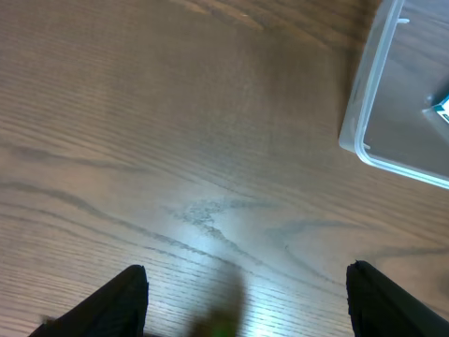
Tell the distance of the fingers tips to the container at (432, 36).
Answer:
13.9 in.
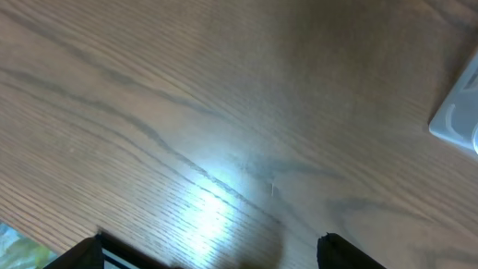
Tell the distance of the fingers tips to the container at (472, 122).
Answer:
9.4 in.
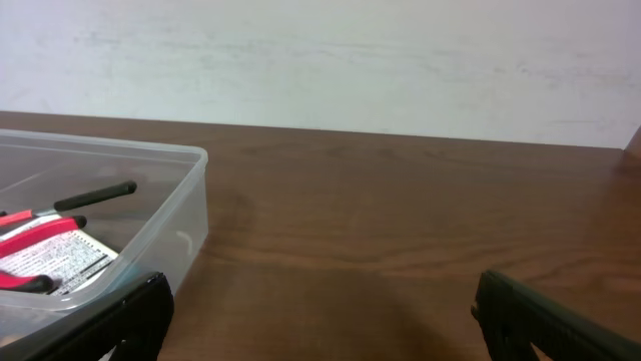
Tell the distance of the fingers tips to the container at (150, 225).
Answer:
6.8 in.
